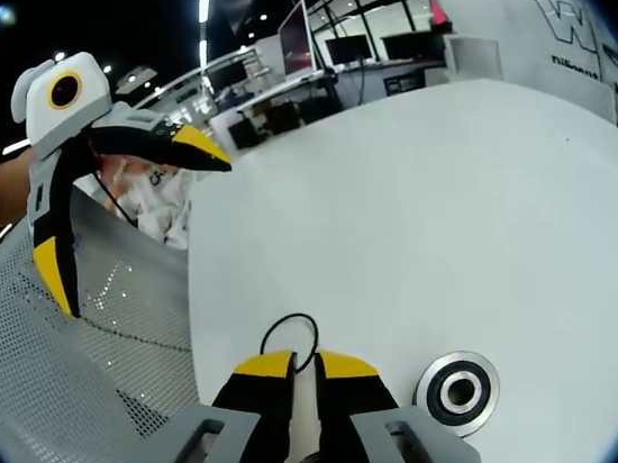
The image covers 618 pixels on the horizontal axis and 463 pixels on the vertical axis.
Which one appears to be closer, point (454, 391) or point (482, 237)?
point (454, 391)

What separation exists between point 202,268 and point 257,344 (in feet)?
0.391

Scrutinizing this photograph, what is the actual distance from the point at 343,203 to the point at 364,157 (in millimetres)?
108

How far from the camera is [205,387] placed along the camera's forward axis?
0.126 meters

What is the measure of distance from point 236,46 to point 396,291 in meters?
4.035

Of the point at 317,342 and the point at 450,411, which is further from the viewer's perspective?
the point at 317,342

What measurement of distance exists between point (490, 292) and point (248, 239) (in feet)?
0.719

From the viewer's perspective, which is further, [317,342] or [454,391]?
[317,342]

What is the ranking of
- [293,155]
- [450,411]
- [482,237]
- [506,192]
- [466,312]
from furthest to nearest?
[293,155]
[506,192]
[482,237]
[466,312]
[450,411]

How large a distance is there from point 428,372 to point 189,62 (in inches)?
167.20

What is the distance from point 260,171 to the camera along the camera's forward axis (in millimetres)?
381

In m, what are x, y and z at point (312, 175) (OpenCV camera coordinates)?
(0.005, -0.073, 0.308)

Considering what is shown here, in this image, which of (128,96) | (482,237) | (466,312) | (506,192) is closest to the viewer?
(466,312)

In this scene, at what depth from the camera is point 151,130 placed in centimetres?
13.5

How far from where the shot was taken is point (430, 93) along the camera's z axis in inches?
20.70

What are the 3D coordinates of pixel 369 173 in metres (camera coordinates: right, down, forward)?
(0.071, -0.068, 0.270)

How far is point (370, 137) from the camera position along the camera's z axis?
36.0 centimetres

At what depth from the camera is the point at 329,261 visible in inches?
7.25

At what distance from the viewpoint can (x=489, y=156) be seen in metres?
0.226

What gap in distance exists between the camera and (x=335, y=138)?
0.399 meters

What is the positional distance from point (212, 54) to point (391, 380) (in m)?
4.143

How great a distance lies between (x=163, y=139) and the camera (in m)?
0.137

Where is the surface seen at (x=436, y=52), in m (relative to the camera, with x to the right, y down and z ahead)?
(1.215, -1.696, 1.526)
